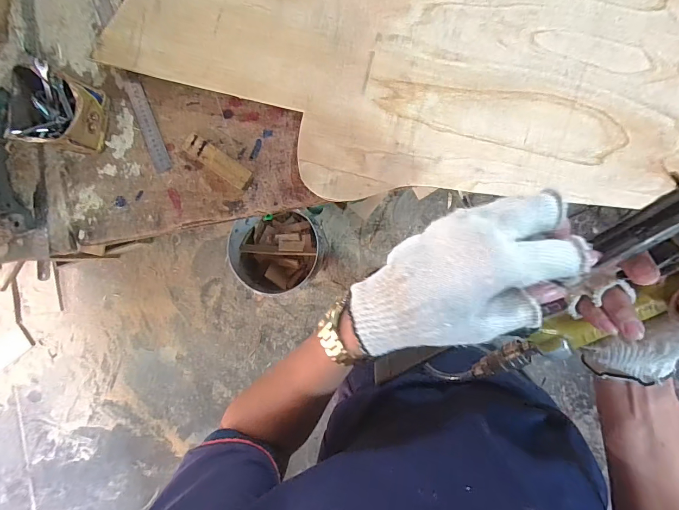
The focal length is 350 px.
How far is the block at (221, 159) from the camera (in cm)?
62.6
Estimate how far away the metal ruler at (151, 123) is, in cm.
64.2
